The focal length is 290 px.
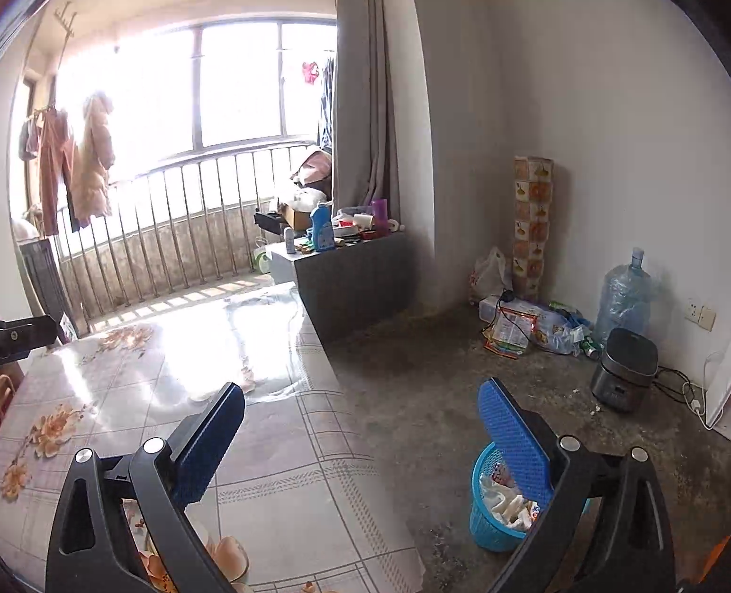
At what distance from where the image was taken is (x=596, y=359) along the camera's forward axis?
3.082 ft

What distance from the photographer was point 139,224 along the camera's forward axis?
173.5 centimetres

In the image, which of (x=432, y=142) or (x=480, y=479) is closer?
(x=480, y=479)

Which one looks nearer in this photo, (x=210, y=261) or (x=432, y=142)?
(x=432, y=142)

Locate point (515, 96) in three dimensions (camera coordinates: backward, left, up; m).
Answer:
(-1.189, -0.841, 1.125)

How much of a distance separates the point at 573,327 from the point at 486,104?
119.7 centimetres

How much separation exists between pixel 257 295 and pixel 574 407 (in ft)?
3.366

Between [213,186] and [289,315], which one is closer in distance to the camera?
[289,315]

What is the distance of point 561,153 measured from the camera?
3.621ft

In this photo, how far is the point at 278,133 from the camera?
2.252 metres

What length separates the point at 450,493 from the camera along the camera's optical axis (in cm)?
58.6

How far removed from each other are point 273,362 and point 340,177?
1.265 m

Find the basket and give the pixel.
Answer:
[485,526]

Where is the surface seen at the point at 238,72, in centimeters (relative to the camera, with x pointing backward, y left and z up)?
(-183.8, 110.6, 200.2)

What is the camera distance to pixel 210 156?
74.24 inches

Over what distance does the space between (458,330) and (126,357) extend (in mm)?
1258

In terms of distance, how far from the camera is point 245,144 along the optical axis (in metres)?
2.085

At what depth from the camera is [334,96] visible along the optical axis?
3.965ft
